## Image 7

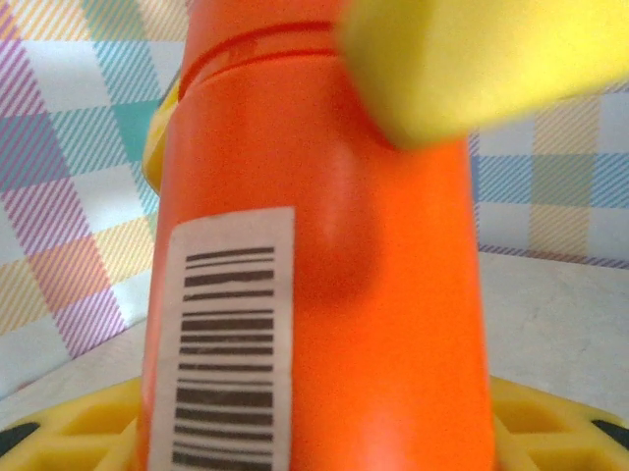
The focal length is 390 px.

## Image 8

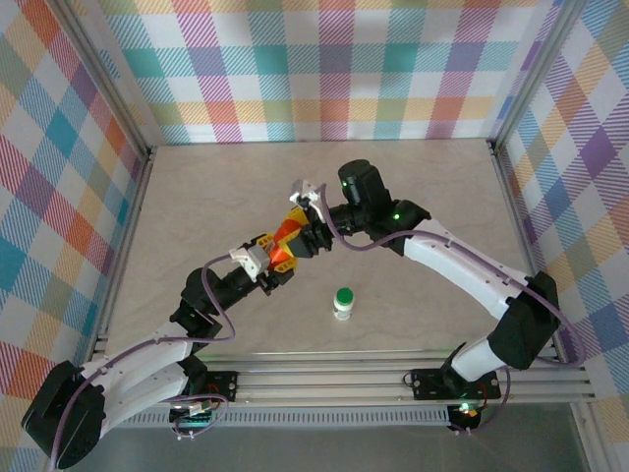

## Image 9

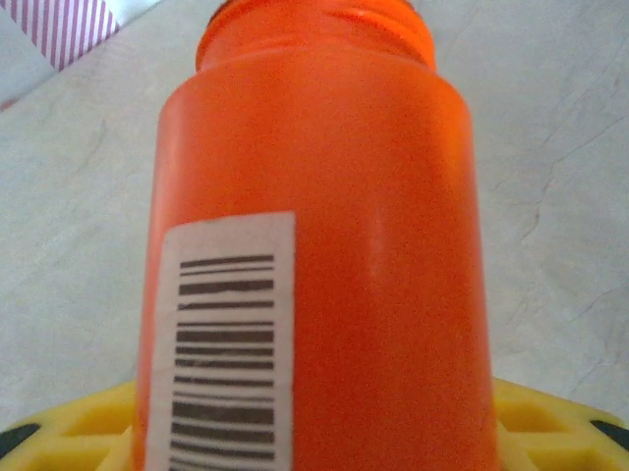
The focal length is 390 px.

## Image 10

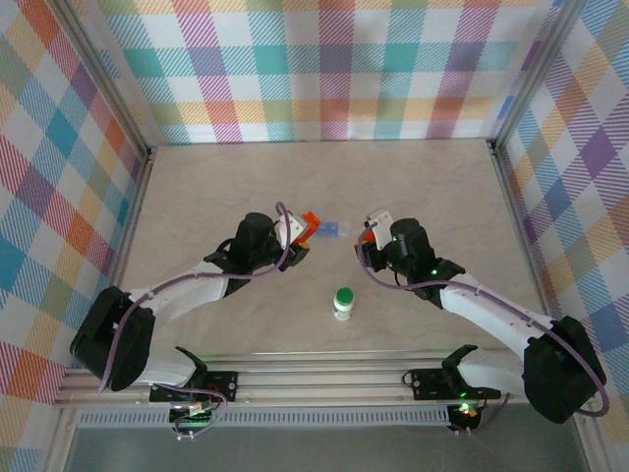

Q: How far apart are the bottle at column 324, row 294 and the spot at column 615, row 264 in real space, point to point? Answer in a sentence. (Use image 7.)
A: The spot at column 615, row 264 lies at a distance from the bottle at column 324, row 294 of about 30.4 in.
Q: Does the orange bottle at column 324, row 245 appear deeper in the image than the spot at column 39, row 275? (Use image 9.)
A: no
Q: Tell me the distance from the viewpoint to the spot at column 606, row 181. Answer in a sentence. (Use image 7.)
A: Relative to the camera, the spot at column 606, row 181 sits at a depth of 23.7 in.
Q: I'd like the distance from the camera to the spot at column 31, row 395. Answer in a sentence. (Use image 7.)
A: The estimated depth of the spot at column 31, row 395 from the camera is 19.5 in.
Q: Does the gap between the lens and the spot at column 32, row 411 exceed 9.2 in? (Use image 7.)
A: yes
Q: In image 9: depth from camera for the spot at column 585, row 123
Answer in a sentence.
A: In camera coordinates, the spot at column 585, row 123 has a depth of 10.6 in.
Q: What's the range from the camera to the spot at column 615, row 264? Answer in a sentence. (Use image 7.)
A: The spot at column 615, row 264 has a depth from the camera of 24.8 in.
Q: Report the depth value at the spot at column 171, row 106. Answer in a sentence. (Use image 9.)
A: The distance between the lens and the spot at column 171, row 106 is 2.5 in.
